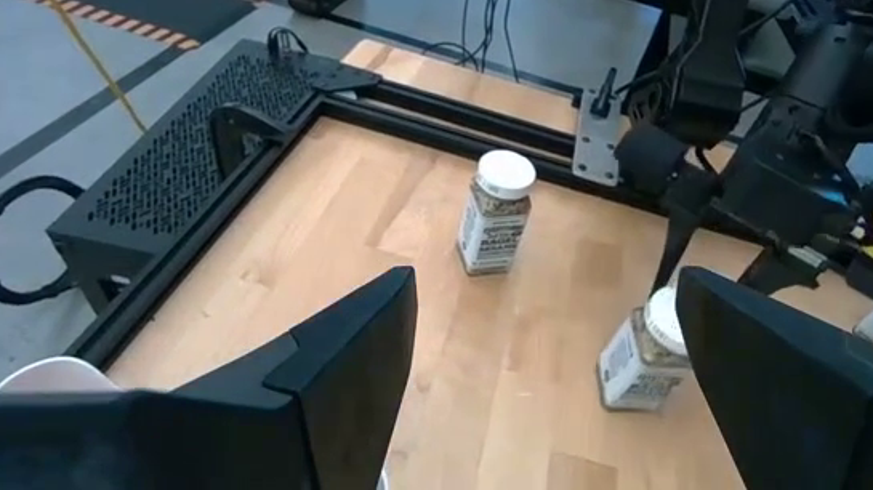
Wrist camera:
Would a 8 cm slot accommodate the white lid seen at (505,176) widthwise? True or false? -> True
